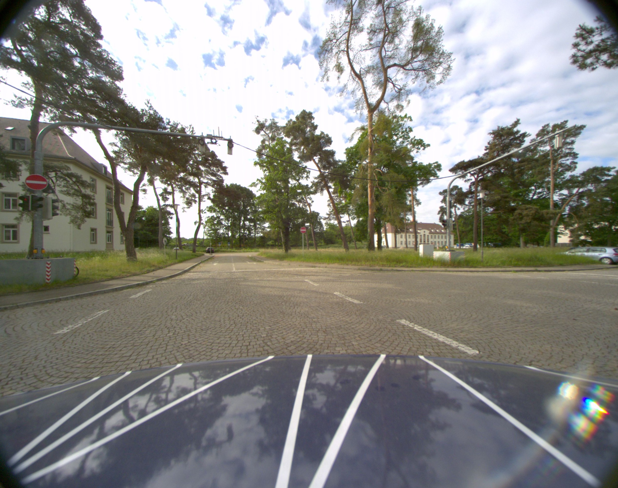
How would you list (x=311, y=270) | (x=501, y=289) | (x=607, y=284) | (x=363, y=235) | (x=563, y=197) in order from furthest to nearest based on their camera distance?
(x=563, y=197)
(x=363, y=235)
(x=311, y=270)
(x=607, y=284)
(x=501, y=289)

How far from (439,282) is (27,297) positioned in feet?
51.7

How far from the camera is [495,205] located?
2693 cm

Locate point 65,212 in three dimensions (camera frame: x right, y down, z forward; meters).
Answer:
(-12.32, -1.70, 10.94)

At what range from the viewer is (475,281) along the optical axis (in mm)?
10492

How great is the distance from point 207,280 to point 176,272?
4.64 metres

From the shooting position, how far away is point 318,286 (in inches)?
359

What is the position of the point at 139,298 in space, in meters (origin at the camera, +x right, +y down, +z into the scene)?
(-5.71, 1.75, 7.27)

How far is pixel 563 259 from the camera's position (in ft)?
54.9

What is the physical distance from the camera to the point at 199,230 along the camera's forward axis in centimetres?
3672

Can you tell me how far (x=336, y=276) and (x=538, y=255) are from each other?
16.1 m

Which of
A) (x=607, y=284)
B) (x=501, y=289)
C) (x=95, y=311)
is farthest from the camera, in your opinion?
(x=607, y=284)

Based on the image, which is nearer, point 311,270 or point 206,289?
point 206,289

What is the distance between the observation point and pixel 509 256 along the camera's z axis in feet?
52.2

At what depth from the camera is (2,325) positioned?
4935mm

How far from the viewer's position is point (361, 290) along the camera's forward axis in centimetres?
832

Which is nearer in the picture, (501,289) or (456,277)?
(501,289)

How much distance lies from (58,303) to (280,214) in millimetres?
18807

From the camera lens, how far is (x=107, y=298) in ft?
24.9

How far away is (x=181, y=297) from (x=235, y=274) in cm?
598

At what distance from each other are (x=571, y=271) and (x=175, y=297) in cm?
2247

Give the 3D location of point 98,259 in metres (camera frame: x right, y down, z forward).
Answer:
(-17.11, 1.07, 17.52)

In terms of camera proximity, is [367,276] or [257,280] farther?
[367,276]
